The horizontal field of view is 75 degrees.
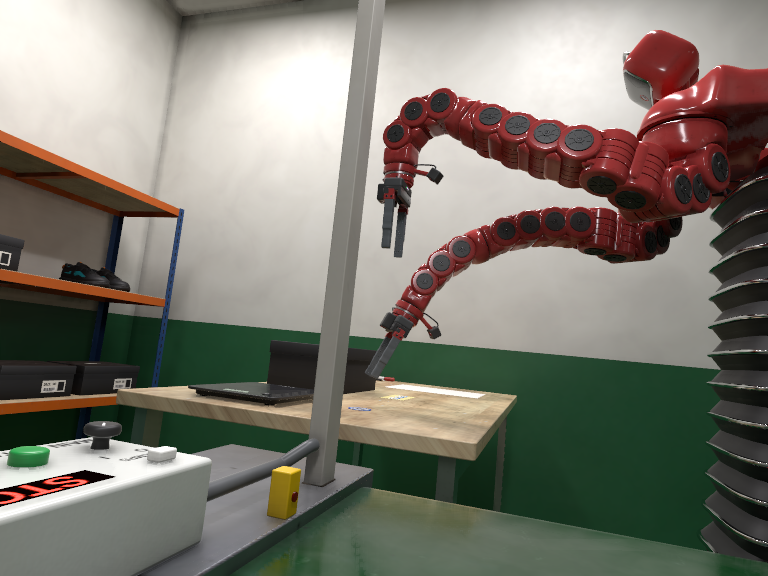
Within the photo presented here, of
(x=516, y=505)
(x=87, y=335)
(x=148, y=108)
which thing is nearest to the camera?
(x=516, y=505)

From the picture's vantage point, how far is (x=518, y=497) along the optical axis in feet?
7.527

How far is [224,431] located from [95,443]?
2.547m

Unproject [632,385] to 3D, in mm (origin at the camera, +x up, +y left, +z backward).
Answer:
(-431, -1098, -2226)

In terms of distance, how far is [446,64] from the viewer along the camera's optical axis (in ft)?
8.946

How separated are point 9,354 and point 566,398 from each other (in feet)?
8.560

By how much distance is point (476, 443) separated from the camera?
2.731 ft

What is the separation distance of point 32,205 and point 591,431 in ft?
9.315

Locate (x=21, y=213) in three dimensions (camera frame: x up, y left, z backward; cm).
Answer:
(35.5, 172.7, -239.9)

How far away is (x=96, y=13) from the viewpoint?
2725 millimetres

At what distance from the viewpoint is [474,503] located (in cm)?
234.6

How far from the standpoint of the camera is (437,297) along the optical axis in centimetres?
254.8

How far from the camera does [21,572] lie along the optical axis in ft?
0.885

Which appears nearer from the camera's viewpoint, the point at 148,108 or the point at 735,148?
the point at 735,148

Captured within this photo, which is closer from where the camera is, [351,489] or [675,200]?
[351,489]

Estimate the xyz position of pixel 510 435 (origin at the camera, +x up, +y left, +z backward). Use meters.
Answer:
(-0.686, -0.589, -2.344)

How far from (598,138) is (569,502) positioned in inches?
73.49

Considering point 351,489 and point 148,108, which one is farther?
point 148,108

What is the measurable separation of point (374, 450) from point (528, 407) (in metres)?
0.785

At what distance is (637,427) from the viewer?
2.196 m

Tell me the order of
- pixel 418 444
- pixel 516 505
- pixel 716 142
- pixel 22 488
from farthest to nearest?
pixel 516 505 → pixel 716 142 → pixel 418 444 → pixel 22 488

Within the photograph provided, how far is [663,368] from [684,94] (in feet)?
5.192

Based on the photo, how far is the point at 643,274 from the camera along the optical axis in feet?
7.492
